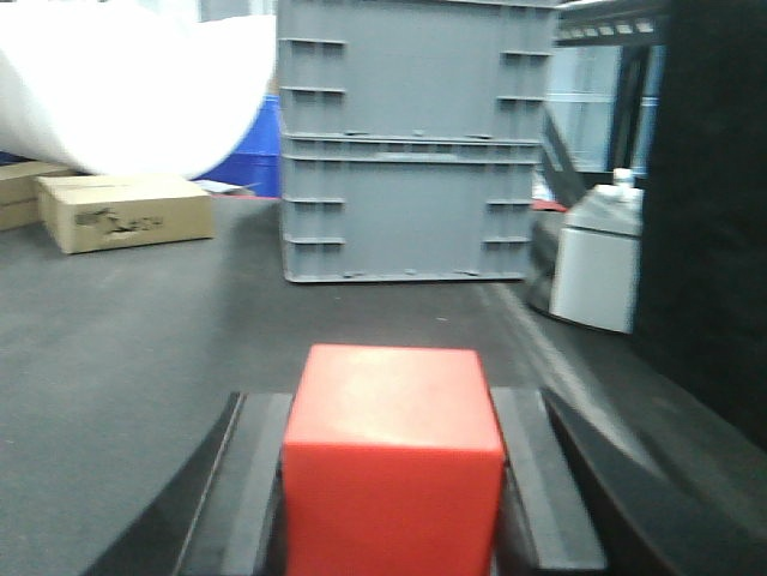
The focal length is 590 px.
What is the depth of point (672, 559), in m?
0.064
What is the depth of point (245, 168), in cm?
168.3
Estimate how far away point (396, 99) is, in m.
0.825
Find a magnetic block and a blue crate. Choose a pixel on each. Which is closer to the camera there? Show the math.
Magnetic block: at (392, 449), depth: about 9.2 cm
Blue crate: at (252, 167), depth: about 168.3 cm
Compare the depths: 9.2 < 168.3
Answer: magnetic block
